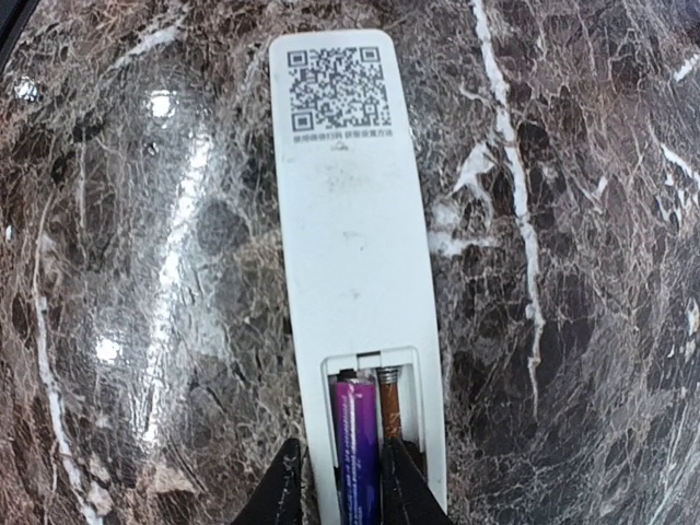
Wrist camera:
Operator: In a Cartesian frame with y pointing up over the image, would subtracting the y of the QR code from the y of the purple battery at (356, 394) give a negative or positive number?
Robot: negative
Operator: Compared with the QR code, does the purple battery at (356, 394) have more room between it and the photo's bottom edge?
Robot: no
